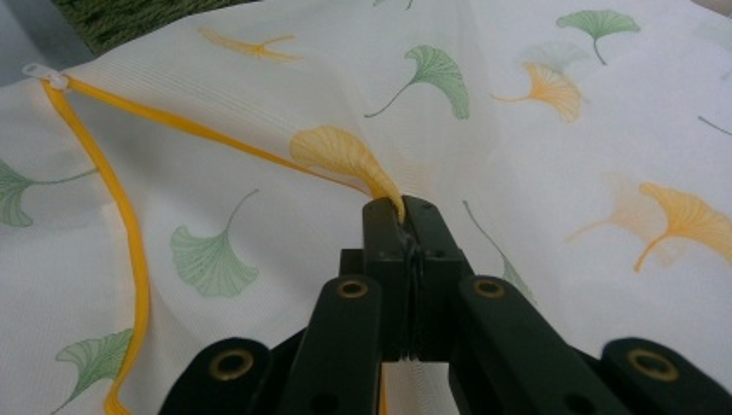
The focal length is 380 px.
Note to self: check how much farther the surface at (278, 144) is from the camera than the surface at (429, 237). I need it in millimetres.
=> 81 mm.
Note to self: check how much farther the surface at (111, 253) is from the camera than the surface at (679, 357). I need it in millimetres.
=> 136 mm.
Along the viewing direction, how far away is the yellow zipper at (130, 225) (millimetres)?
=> About 199 mm.
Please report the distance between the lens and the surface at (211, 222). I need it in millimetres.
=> That's 201 mm.
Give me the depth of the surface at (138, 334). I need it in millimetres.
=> Somewhere near 180 mm.
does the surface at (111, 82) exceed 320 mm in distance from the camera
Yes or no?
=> no
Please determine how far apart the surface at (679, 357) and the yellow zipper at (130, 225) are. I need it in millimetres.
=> About 224 mm apart.
